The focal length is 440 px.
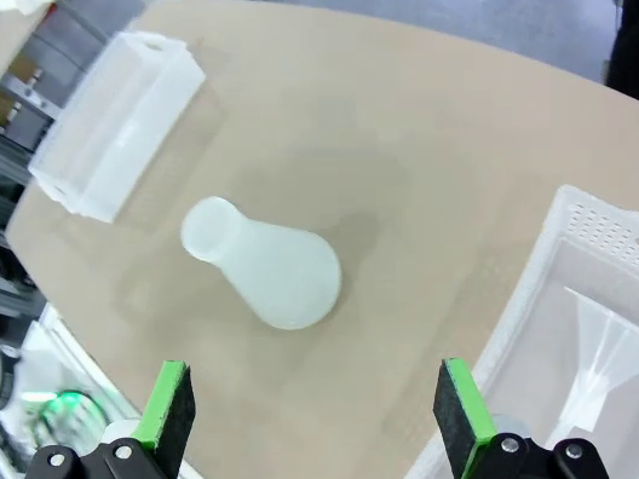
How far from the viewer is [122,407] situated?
0.667 meters

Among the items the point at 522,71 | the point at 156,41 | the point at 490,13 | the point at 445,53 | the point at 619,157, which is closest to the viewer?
the point at 619,157

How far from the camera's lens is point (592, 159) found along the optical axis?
1.264ft

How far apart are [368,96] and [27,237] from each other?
25.82 inches

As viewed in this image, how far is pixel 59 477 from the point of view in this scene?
7.4cm

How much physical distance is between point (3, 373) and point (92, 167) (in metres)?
0.401

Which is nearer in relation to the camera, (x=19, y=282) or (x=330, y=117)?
(x=330, y=117)

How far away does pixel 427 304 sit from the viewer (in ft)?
1.323

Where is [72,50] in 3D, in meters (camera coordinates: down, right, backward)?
(-1.300, -1.661, -2.441)

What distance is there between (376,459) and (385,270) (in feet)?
0.602

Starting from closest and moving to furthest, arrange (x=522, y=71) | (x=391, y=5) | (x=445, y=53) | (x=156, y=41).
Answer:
(x=522, y=71) → (x=445, y=53) → (x=156, y=41) → (x=391, y=5)

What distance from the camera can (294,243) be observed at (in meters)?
0.377

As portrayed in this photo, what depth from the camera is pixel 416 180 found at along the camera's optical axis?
0.448 m

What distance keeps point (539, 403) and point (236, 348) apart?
31.3 centimetres

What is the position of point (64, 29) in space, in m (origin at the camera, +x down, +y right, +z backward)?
(-1.602, -1.898, -2.638)

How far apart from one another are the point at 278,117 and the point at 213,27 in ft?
0.888

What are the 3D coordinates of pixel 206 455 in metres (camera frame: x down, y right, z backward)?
(0.238, -0.123, -0.431)

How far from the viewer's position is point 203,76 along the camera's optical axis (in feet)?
2.029

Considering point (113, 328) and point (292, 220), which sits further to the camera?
point (113, 328)

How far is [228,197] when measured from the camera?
53.1 centimetres

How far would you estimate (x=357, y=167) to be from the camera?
47.8cm

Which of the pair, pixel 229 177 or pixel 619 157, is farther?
pixel 229 177

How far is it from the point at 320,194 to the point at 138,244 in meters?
0.267
